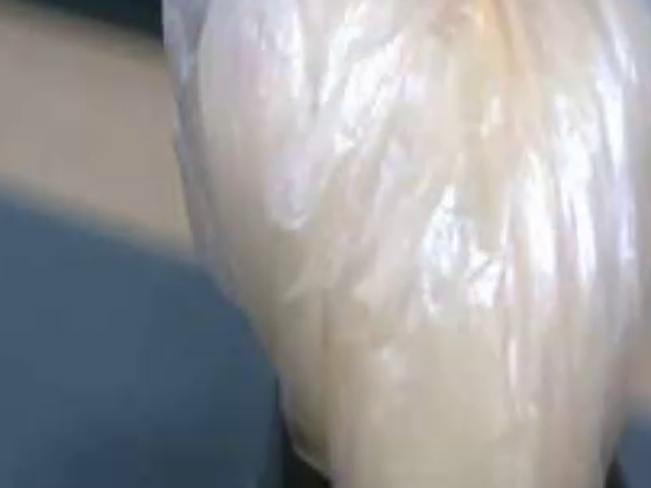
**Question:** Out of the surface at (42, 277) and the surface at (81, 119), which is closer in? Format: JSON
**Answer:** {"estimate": "surface at (42, 277)"}

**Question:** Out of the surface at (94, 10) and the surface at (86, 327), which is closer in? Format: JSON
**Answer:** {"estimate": "surface at (86, 327)"}

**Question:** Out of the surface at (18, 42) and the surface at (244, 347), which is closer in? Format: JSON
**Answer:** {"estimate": "surface at (244, 347)"}

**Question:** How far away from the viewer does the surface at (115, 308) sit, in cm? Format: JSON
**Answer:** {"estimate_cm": 25.1}

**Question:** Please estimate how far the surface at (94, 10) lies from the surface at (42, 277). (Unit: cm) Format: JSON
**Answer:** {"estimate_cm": 19.8}

